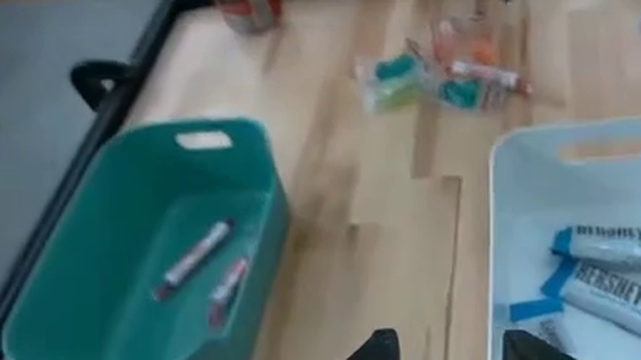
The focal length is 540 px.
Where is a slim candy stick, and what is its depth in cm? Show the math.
Location: (206, 245)
Edge pixels: (154, 296), (230, 220)
Span in pixels = √((230 - 154)² + (296 - 220)²) = 107 px
Physical span ≈ 8.3 cm
Distance = focal length × physical span / span in pixels = 540 × 8.3 / 107 = 41.9 cm
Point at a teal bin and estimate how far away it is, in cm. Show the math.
Location: (91, 334)
Edge pixels: (59, 221), (270, 286)
Span in pixels = √((270 - 59)² + (286 - 221)²) = 221 px
Physical span ≈ 15.7 cm
Distance = focal length × physical span / span in pixels = 540 × 15.7 / 221 = 38.4 cm
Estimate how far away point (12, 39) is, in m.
2.617
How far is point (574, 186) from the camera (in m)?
0.366
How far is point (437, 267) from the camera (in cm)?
39.3
